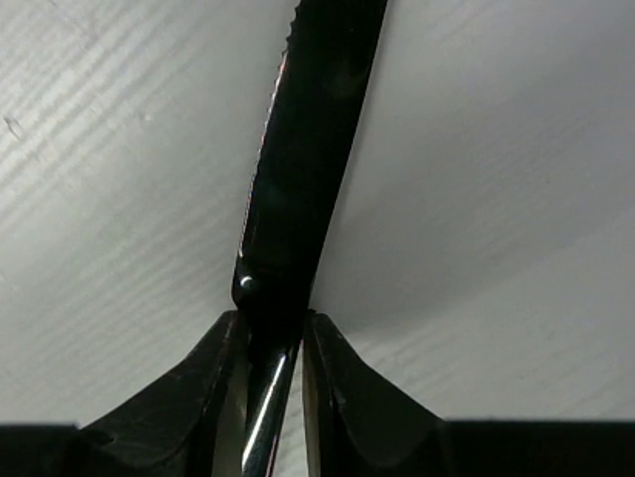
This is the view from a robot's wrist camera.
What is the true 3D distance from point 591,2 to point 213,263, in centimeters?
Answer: 9.6 cm
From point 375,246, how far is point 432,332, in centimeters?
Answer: 2.6 cm
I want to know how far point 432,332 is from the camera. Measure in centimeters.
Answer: 14.8 cm
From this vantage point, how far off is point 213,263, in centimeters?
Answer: 14.3 cm
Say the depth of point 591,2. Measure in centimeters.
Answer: 12.2 cm
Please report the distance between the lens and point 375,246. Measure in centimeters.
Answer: 14.0 cm
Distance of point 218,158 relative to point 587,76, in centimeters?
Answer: 7.9 cm
